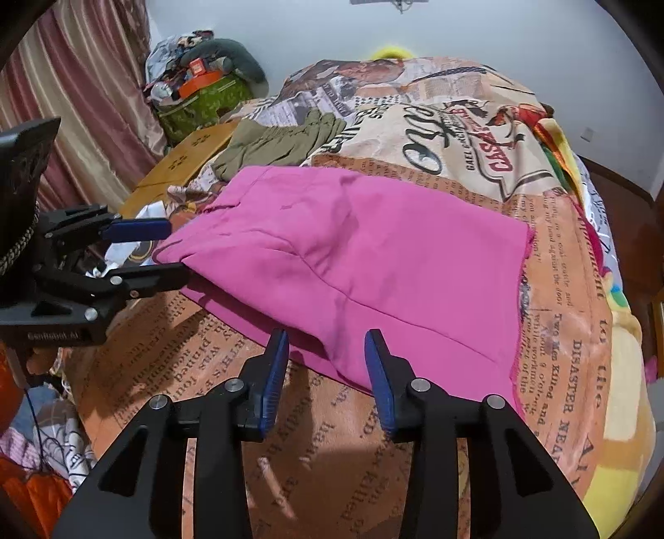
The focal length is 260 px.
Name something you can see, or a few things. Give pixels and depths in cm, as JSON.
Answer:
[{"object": "bedspread", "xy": [332, 456], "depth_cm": 10.2}, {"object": "pants", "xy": [353, 249], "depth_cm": 18.3}, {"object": "green bag", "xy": [199, 104], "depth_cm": 118.0}]

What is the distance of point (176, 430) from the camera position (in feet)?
0.20

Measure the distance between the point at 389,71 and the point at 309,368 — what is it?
0.78 m

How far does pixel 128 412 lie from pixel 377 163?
14.37 inches

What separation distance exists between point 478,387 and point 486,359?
0.074 feet

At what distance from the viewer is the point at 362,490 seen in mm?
90

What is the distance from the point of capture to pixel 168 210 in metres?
0.47

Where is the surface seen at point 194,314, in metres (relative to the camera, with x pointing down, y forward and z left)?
(0.028, 0.167, 0.093)

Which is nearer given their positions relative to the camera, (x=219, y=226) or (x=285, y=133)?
(x=219, y=226)

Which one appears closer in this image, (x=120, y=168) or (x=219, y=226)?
(x=219, y=226)

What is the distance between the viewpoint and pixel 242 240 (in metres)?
0.15

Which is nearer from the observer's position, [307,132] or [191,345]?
[191,345]

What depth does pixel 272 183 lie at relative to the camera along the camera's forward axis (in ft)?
0.82

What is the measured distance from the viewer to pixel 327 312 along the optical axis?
0.14 metres

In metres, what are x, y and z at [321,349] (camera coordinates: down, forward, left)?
(0.042, 0.142, 0.002)

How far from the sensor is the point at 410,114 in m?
0.34

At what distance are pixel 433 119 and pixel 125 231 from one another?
428 mm

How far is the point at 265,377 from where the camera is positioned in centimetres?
8.3
